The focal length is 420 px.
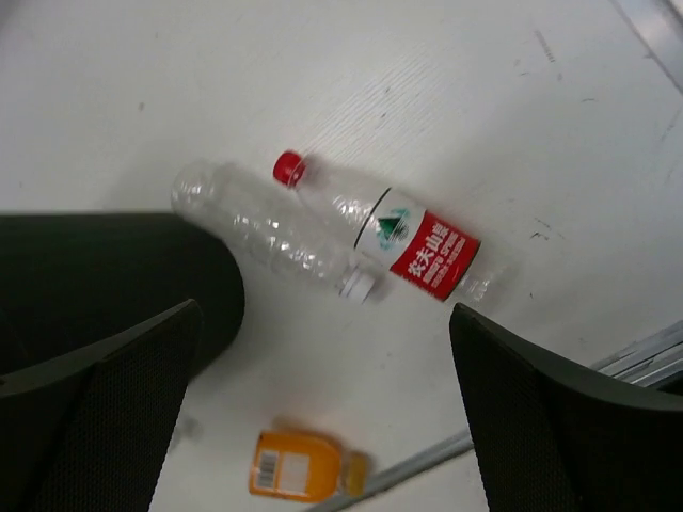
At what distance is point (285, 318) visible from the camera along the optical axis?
0.45 m

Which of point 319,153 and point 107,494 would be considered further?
point 319,153

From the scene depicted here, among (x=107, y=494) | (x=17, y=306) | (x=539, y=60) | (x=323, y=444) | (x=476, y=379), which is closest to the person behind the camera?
(x=107, y=494)

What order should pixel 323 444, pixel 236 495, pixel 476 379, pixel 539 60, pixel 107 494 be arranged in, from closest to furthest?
pixel 107 494, pixel 476 379, pixel 539 60, pixel 323 444, pixel 236 495

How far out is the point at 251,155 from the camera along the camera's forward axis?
420mm

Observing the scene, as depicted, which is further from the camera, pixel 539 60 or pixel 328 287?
pixel 328 287

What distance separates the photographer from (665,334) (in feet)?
1.17

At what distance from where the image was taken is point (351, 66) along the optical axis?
37.7 cm

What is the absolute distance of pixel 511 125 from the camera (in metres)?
0.35

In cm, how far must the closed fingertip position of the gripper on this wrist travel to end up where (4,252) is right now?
20.2

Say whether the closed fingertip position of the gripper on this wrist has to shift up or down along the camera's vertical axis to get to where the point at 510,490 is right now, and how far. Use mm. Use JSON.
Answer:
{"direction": "down", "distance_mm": 36}

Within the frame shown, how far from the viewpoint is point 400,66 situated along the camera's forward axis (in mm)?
366

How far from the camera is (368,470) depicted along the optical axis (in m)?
0.46

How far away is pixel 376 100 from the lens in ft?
1.24

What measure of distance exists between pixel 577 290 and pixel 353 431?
0.878 ft

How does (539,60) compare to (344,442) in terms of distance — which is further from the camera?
(344,442)

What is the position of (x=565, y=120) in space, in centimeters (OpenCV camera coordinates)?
(18.4, -11.8, 34.1)

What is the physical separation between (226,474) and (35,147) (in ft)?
1.49

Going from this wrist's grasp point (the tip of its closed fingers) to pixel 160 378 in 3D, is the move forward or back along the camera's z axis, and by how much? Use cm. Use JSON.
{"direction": "back", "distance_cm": 3.1}

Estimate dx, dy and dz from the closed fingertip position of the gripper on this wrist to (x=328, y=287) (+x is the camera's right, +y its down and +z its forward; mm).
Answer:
(-8, 9, 278)

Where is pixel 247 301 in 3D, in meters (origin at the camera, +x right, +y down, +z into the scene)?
(-0.103, 0.042, 0.457)

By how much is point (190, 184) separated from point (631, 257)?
419 millimetres

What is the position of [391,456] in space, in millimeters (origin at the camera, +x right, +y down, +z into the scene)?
(53, 209, 449)

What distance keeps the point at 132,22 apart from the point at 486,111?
36.4 cm

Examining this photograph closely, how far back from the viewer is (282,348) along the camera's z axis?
45.7cm

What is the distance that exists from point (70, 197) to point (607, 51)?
1.841ft

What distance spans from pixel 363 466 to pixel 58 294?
0.34m
